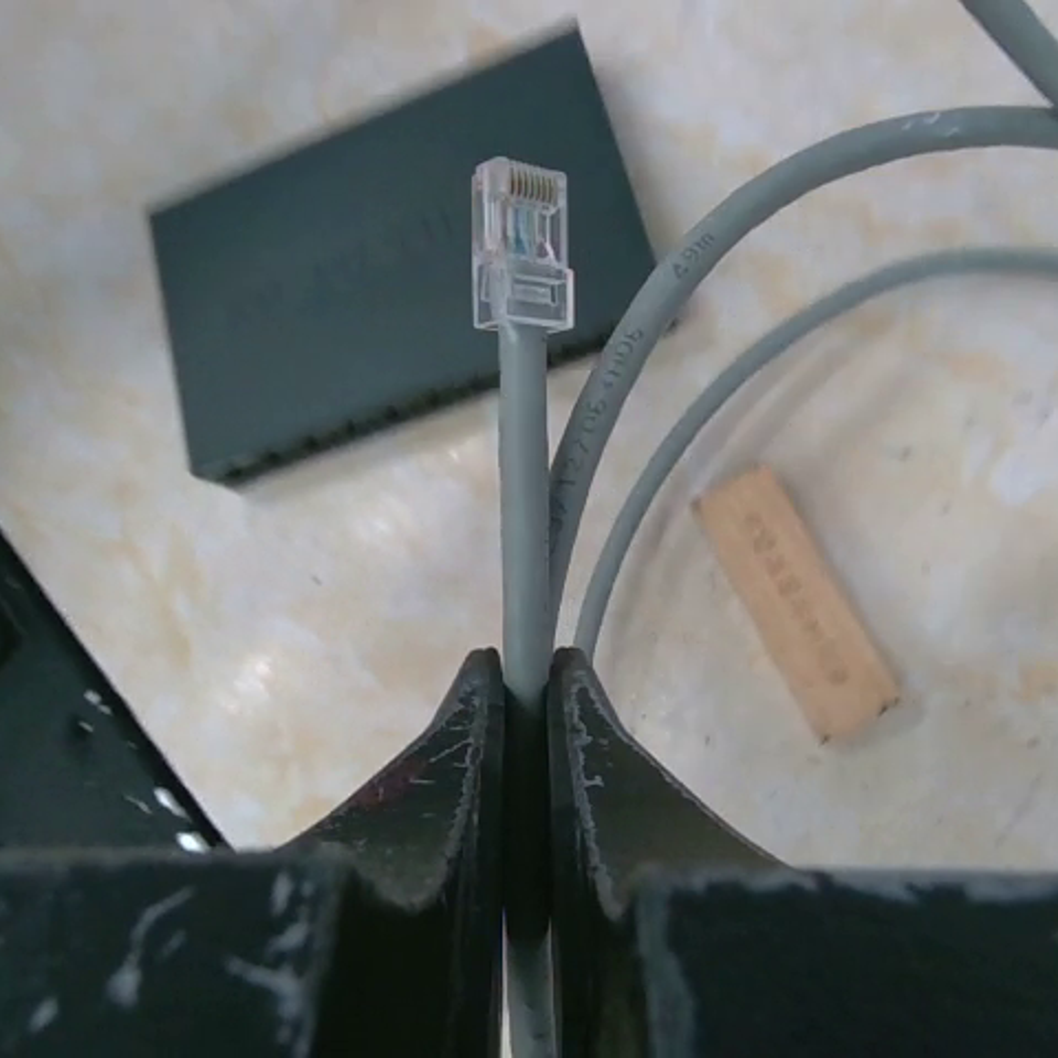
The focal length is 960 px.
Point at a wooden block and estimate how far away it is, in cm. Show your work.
Location: (816, 640)
Endpoints: (725, 484), (865, 724)
Apparent size = √((865 − 725)² + (724 − 484)²) = 278 px
Physical size ≈ 7.4 cm
Depth = focal length × physical size / apparent size = 960 × 7.4 / 278 = 25.6 cm
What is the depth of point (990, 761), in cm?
25.1
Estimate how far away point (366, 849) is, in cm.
7.4
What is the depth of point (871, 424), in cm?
27.5
